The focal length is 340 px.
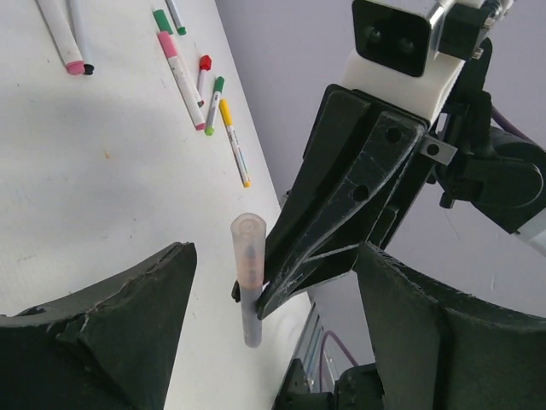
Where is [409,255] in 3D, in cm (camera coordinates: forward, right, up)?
(66.0, 26.9, -9.4)

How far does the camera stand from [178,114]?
1.296 feet

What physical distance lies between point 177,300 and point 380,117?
5.00 inches

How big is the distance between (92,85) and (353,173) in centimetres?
23.3

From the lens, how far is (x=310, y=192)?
0.18m

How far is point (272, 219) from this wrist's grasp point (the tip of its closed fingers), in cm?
46.1

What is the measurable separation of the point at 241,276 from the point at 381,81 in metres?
0.12

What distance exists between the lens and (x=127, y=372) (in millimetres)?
85

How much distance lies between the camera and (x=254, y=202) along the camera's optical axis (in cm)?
55.0

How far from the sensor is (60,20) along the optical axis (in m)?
0.25

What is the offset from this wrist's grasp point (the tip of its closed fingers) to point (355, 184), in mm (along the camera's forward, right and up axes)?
(23, 42, 31)

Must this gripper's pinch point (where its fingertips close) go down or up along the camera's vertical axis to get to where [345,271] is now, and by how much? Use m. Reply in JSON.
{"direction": "down", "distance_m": 0.021}

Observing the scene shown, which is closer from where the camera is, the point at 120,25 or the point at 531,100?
the point at 120,25

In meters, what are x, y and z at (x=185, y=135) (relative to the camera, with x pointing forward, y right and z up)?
(0.398, -0.105, 0.087)

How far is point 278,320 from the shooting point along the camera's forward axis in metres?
0.51

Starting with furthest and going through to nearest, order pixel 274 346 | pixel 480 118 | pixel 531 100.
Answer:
pixel 531 100 → pixel 274 346 → pixel 480 118

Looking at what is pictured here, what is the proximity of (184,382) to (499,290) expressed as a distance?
0.61 m

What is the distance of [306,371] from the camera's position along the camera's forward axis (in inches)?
22.03

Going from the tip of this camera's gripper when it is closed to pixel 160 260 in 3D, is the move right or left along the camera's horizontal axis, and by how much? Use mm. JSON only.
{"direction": "left", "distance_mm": 39}

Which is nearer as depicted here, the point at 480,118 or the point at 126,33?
the point at 480,118

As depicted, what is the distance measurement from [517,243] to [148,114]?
2.126 feet

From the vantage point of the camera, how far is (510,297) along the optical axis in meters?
0.62

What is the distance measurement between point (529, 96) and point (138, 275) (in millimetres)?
688

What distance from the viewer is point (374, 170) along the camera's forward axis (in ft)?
0.56

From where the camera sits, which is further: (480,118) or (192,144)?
(192,144)

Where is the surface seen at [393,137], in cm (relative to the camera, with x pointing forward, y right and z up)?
(16.9, 6.1, 3.6)

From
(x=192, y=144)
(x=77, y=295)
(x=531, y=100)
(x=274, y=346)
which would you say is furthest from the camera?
(x=531, y=100)
